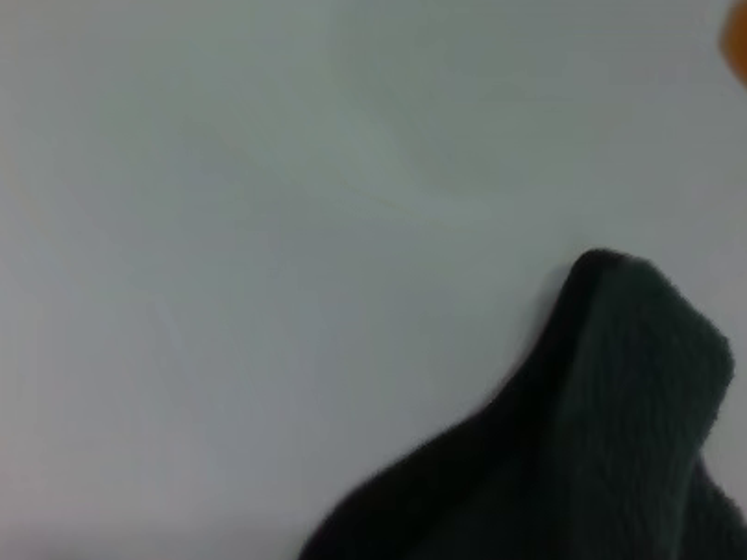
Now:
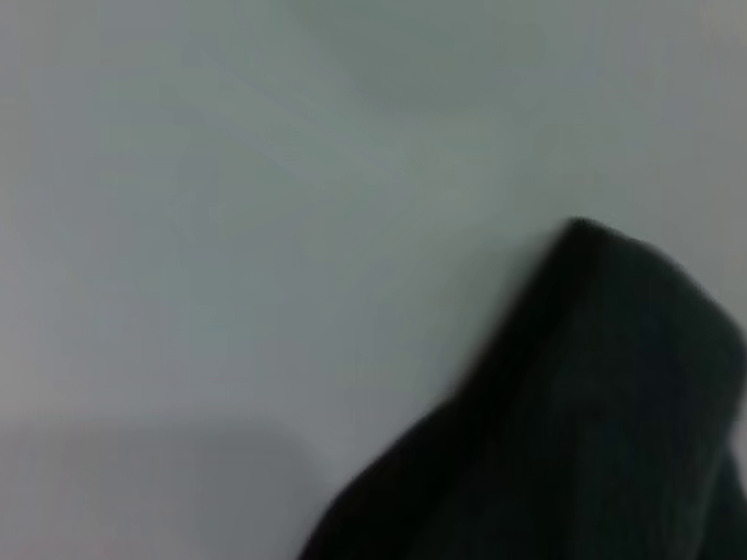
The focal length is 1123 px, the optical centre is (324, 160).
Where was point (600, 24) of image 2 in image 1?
out of view
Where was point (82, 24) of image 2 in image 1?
out of view
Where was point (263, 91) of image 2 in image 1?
out of view
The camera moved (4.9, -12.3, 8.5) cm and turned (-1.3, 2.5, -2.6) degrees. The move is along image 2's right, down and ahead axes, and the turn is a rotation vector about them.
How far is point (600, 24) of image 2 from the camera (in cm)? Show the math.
Match in image 1: out of view, so can't triangulate
Estimated depth: about 25.8 cm
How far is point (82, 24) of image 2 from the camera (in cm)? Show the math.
Match in image 1: out of view, so can't triangulate
Estimated depth: about 23.8 cm
